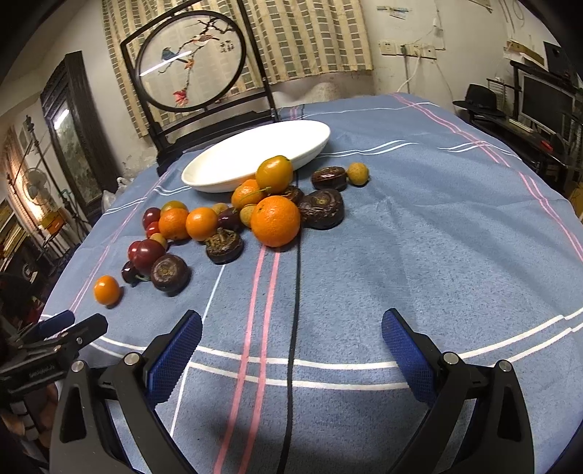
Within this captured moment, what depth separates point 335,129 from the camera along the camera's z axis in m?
0.40

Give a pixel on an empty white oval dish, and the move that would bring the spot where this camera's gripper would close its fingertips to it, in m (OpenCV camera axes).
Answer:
[255,157], offset (-0.066, -0.196, 0.240)

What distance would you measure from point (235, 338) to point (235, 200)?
0.482 ft

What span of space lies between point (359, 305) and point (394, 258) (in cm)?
4.8

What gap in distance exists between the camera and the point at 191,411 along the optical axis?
10.4 centimetres

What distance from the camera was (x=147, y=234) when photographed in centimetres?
24.8

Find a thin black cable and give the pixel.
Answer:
(296, 310)

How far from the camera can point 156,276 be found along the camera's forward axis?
0.591ft

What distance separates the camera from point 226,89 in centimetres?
43.9

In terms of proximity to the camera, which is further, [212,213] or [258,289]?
[212,213]

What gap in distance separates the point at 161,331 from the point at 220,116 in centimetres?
126.3

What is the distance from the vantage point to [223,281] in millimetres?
184

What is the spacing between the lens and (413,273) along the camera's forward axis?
14.3 cm

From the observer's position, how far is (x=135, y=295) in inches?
7.88

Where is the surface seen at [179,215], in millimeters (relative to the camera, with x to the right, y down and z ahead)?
(-129, -37, 231)

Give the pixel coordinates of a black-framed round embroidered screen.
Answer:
(193, 84)

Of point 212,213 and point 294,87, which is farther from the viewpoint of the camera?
point 294,87

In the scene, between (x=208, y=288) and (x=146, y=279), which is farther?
(x=146, y=279)

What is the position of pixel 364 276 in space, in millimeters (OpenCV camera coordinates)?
(51, 21, 154)

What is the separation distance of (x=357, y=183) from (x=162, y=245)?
0.742 ft

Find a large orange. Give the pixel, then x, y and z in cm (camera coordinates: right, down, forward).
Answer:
[275,221], at (-1.4, -2.2, 17.9)
